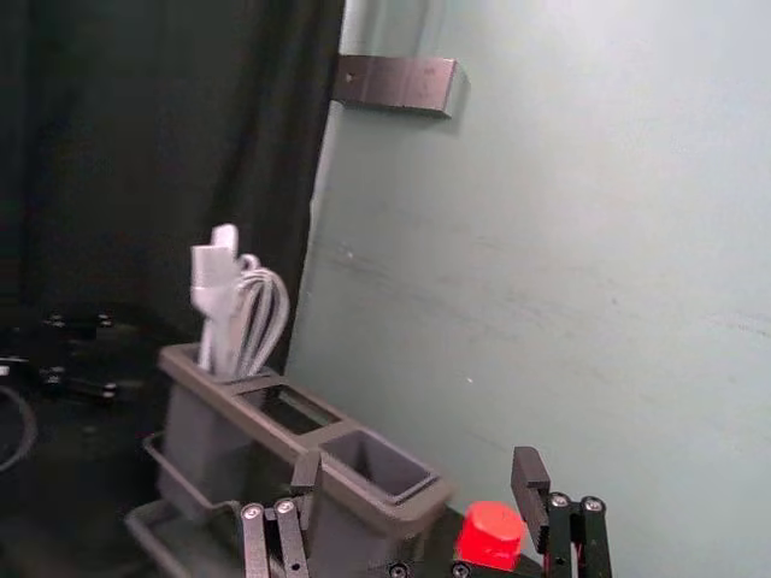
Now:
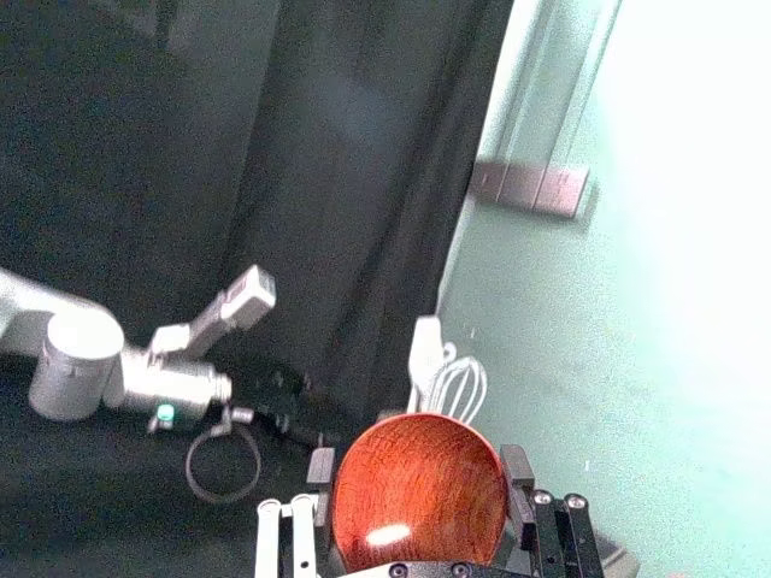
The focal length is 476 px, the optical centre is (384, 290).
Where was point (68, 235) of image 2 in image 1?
out of view
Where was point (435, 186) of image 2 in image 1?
[293, 87]
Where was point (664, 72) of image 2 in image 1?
out of view
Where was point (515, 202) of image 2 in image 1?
[382, 102]
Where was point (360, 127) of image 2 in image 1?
[186, 10]
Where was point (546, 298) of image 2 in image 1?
[421, 207]
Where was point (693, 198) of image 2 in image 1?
[563, 82]
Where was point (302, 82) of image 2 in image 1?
out of view
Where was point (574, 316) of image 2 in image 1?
[450, 224]
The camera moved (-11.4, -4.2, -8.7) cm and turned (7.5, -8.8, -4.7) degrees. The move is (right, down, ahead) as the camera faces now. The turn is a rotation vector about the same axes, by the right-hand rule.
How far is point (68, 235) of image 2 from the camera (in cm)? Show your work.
Same point in image 1: out of view, so can't triangulate
Depth ≈ 72.3 cm
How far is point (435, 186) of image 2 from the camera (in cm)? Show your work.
Same point in image 1: (293, 87)
Lens distortion: small
Without the rotation = (293, 87) rotated by (-7.5, 8.8, 4.7) degrees = (383, 156)
Parallax in x = 383 - 435 = -52 px
Pixels from centre = 383 - 384 = -1 px
Depth = (focal length * move right - pixels from centre * move ahead) / parallax = (476 * (-11.4) - (-1) * (-8.7)) / (-52) = (-5426.4 - 8.7) / (-52) = -5435.1 / (-52) = 104.5 cm
